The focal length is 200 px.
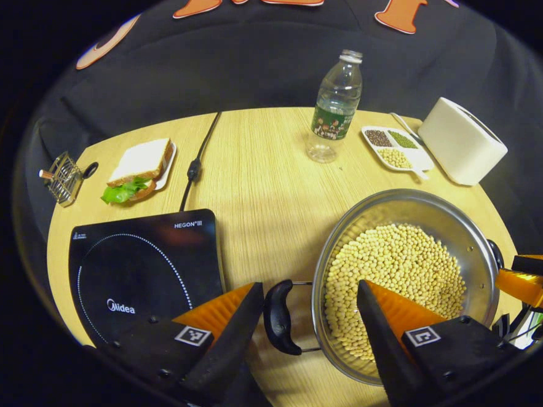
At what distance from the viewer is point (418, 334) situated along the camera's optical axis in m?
0.05

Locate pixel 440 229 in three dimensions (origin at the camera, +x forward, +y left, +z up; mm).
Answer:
(219, -262, -49)

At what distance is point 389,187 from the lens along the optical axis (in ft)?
1.07

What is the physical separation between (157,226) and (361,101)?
654 millimetres

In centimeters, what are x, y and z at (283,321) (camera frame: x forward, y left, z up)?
(13.7, -0.5, -11.3)

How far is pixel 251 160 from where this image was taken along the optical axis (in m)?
0.37

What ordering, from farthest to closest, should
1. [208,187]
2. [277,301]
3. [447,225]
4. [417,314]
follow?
1. [208,187]
2. [447,225]
3. [277,301]
4. [417,314]

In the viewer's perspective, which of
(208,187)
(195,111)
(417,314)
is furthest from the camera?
(195,111)

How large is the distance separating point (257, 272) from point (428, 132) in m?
0.60

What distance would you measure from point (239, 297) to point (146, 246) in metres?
0.16

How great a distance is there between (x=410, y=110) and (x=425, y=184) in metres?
0.44

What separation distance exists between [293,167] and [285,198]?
0.08 m

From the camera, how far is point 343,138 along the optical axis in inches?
12.59

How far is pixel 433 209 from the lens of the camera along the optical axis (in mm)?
213

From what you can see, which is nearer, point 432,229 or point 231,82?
point 432,229

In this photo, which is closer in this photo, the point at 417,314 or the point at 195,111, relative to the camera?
the point at 417,314

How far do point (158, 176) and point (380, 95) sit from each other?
0.67m

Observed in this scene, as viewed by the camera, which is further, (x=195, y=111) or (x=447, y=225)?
(x=195, y=111)

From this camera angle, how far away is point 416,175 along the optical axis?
1.139ft

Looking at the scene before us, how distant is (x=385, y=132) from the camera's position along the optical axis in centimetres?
42.9

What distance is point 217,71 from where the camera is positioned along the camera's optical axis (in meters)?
0.38

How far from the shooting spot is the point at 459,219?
0.19 m

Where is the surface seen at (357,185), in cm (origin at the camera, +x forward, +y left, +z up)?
(33.0, -15.6, 3.7)
